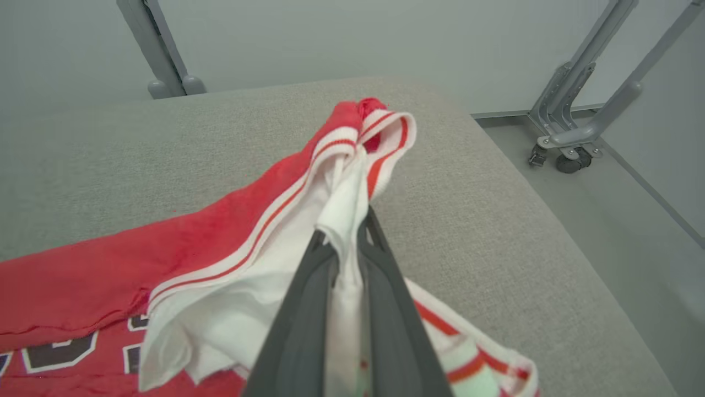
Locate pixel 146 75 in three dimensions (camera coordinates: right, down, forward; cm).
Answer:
(-41.8, -24.4, 53.8)

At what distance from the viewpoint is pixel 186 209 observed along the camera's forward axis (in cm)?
21.6

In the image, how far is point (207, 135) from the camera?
10.89 inches

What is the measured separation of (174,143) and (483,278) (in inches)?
12.05

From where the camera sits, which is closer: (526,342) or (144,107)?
(526,342)

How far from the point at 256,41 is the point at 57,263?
20.45 inches

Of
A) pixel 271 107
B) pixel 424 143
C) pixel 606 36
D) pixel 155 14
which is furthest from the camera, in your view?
pixel 606 36

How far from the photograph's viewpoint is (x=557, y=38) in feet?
2.202

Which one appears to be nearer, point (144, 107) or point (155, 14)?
point (144, 107)

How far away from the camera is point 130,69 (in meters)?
0.521

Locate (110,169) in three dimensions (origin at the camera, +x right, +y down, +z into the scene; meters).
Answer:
(-0.219, -0.024, 0.240)

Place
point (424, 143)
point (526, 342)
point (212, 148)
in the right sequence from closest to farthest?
point (526, 342) → point (212, 148) → point (424, 143)

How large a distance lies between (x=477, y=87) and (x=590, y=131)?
1.130ft

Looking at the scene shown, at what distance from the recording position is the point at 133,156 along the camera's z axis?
0.822 ft

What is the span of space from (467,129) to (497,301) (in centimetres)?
20.1

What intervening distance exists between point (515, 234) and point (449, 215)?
2.34 inches

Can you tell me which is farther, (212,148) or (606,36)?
(606,36)

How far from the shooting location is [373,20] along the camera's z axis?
1.827ft

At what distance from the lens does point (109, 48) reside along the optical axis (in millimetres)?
483

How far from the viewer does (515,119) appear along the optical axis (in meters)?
0.869

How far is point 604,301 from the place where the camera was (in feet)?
0.659

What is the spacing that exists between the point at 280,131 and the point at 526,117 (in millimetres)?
882

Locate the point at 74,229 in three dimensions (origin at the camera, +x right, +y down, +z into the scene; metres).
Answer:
(-0.212, 0.026, 0.199)
